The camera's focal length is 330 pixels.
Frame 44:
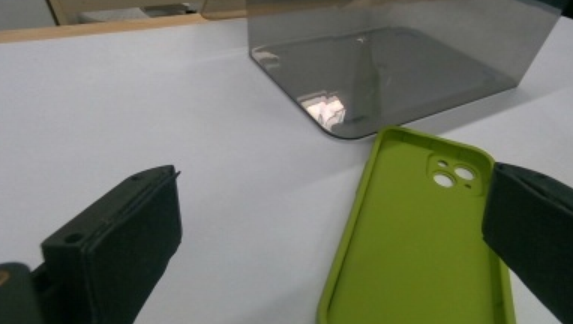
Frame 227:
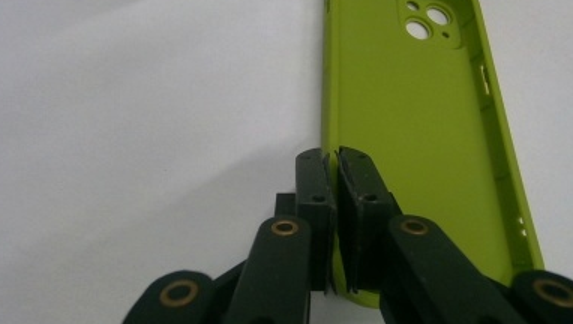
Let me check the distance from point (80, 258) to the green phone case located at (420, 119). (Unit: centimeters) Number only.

12.4

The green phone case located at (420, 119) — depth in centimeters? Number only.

12.5

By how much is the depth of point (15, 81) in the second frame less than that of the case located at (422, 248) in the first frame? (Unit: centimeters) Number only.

5.2

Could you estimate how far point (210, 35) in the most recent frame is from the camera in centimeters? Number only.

13.4

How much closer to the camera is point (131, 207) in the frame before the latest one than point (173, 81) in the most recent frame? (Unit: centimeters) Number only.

5.3

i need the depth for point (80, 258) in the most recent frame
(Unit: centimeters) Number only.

9.6

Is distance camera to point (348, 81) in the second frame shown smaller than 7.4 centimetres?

no

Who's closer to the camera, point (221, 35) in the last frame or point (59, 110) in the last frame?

point (59, 110) in the last frame

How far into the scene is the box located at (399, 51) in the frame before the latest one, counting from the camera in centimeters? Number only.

19.6

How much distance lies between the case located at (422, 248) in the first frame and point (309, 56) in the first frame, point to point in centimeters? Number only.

14.1

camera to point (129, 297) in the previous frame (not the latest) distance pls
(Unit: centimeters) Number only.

6.9

